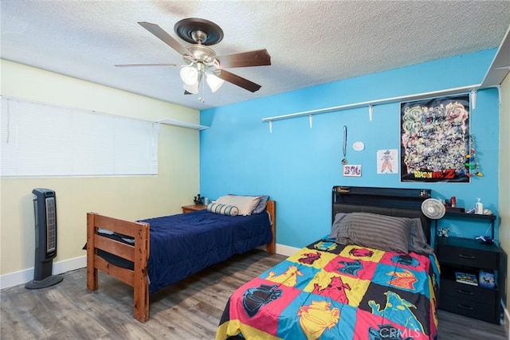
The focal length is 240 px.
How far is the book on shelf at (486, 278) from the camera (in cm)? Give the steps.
Endpoints: (487, 271), (487, 287)
Real size ~ 14.3 cm
Apparent size = 287 - 271 = 16 px
Depth = focal length * real size / apparent size = 240 * 14.3 / 16 = 214.5 cm
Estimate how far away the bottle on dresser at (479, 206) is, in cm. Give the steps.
Endpoints: (479, 198), (479, 214)
Real size ~ 15.6 cm
Apparent size = 214 - 198 = 16 px
Depth = focal length * real size / apparent size = 240 * 15.6 / 16 = 234.0 cm
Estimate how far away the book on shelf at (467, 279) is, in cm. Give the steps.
Endpoints: (455, 276), (477, 280)
Real size ~ 21.3 cm
Apparent size = sqrt((477 - 455)**2 + (280 - 276)**2) = 22 px
Depth = focal length * real size / apparent size = 240 * 21.3 / 22 = 232.4 cm
